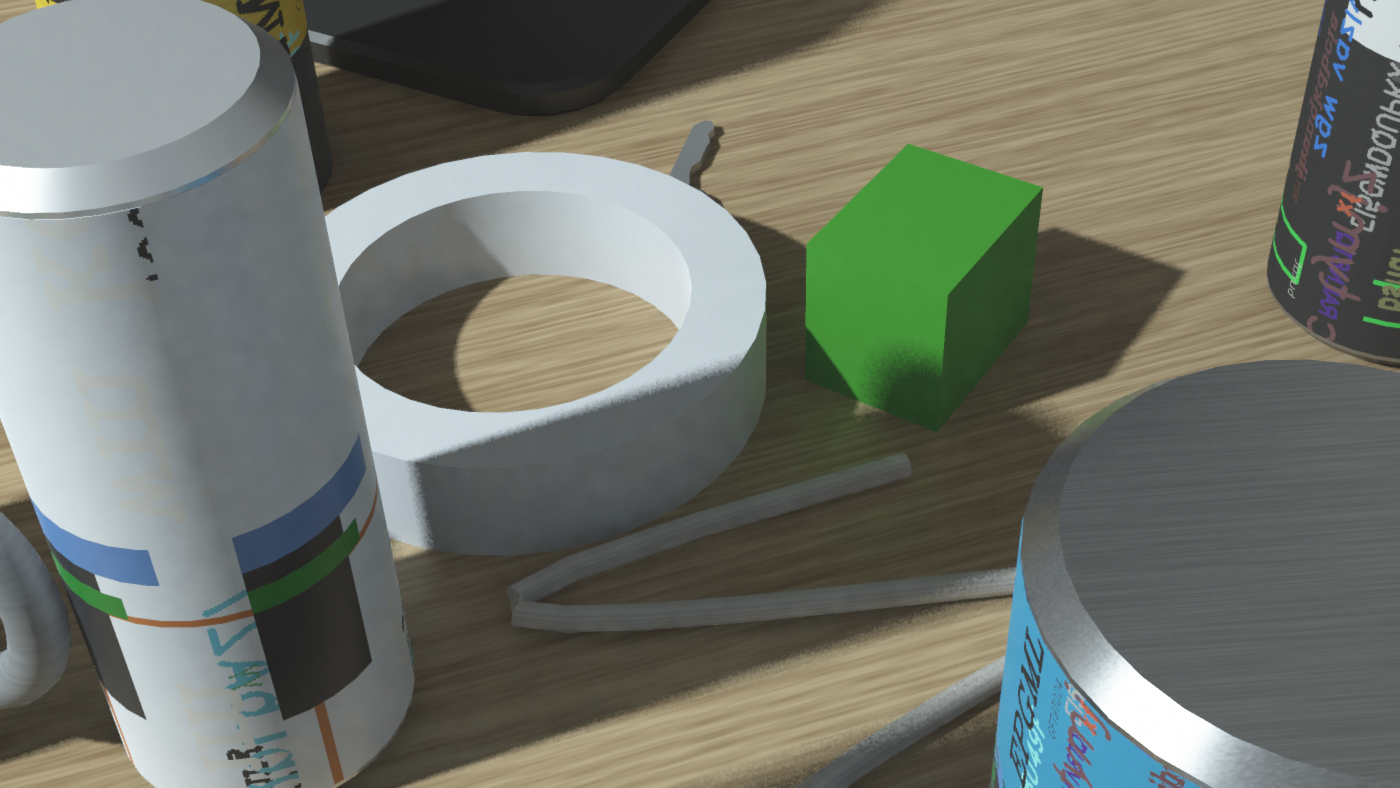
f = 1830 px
For the block located at (920, 284) and the can located at (193, 396), whose distance to the camera is larger?
A. the block B. the can
A. the block
Which lies at the greater depth: the surface at (118, 465) or the surface at (1081, 43)?
A. the surface at (1081, 43) B. the surface at (118, 465)
A. the surface at (1081, 43)
Which one is more distant from the lens: the surface at (10, 27) or the surface at (1019, 660)?
A. the surface at (1019, 660) B. the surface at (10, 27)
B. the surface at (10, 27)
